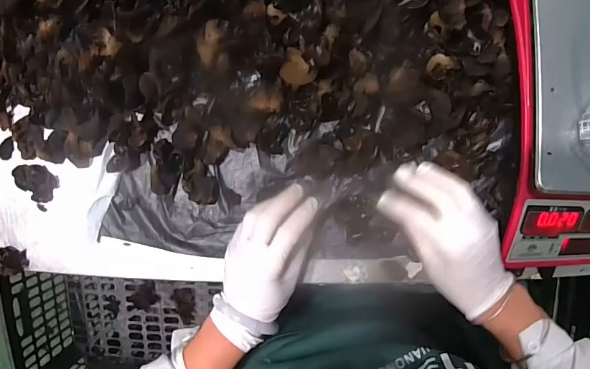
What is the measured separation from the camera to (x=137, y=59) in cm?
40.3

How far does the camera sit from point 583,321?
0.76 m

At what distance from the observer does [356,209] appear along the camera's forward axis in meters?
0.45

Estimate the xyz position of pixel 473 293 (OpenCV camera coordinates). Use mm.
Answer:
(155, 95, 354)

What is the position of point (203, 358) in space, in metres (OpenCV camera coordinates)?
(-0.091, 0.161, 0.388)

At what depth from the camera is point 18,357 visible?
2.428 ft

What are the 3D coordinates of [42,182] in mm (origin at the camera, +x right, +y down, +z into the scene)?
(-292, -7, 447)

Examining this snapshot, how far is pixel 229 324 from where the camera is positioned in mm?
402

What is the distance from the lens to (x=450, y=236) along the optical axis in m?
0.35

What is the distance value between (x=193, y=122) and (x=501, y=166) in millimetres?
324

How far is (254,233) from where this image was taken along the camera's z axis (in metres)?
0.39

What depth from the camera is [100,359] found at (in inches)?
37.82

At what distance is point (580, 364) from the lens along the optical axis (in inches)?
11.94
